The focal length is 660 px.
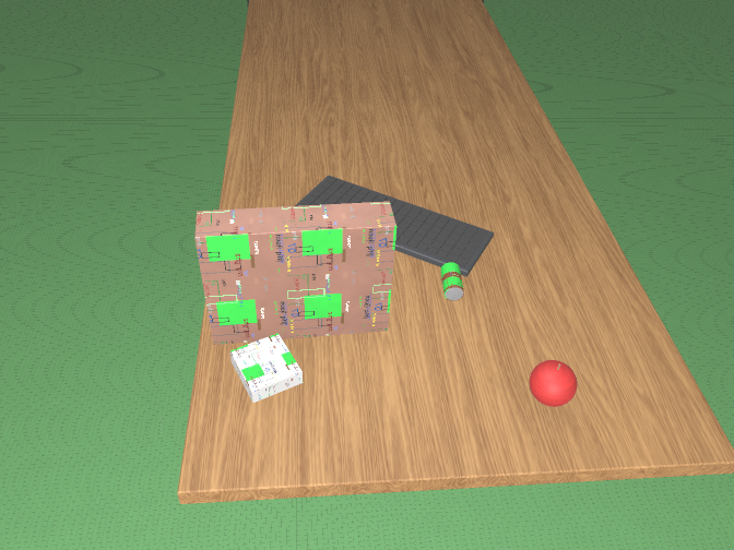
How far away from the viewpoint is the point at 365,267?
3.112 feet

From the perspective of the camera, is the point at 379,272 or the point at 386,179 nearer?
the point at 379,272

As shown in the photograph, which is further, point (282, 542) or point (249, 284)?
point (282, 542)

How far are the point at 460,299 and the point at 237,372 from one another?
0.385 meters

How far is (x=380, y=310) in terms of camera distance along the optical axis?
1.012 m

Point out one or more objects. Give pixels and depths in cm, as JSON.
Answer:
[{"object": "battery", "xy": [451, 282], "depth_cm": 108.9}, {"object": "keyboard", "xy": [413, 226], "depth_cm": 122.1}, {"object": "box", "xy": [265, 367], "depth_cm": 94.8}]

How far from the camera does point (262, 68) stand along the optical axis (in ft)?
5.642

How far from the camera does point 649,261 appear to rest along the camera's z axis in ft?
7.441

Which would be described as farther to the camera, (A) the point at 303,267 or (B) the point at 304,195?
(B) the point at 304,195

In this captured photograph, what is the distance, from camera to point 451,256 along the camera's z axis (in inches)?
45.69

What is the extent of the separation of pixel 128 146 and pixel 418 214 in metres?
1.814

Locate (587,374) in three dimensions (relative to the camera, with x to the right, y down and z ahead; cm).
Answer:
(33.2, 15.1, 99.5)

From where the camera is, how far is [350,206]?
36.73 inches

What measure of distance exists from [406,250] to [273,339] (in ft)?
1.039

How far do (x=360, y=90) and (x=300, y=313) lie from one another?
0.844 m

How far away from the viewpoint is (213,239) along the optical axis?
2.874ft

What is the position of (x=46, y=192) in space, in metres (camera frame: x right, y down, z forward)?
(-1.164, -0.300, 2.423)

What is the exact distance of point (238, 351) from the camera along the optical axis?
38.07 inches
